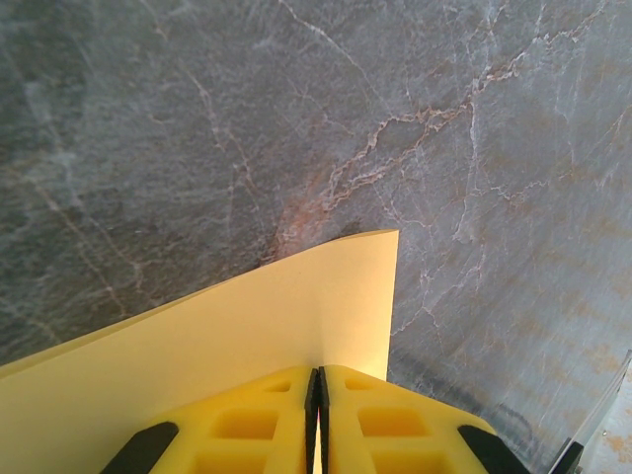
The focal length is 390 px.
Prompt: Is point (192, 344) in front of point (310, 354), as seen from the camera?
(1) No
(2) Yes
Response: 2

Prompt: Depth-wise, point (208, 410) or point (481, 56): which comes first?
(1) point (481, 56)
(2) point (208, 410)
Response: 2

Prompt: Can you measure point (208, 410) to point (192, 344)? I need it in millimeters.
Response: 12 mm.

Prompt: Please report the distance between the lens and point (597, 85).
(1) 155 mm
(2) 1258 mm
(3) 626 mm
(4) 312 mm
Response: 1

Prompt: Using depth, how far is point (85, 327) from point (481, 56)?
(1) 105 mm
(2) 23 mm
(3) 49 mm
(4) 224 mm
Response: 1

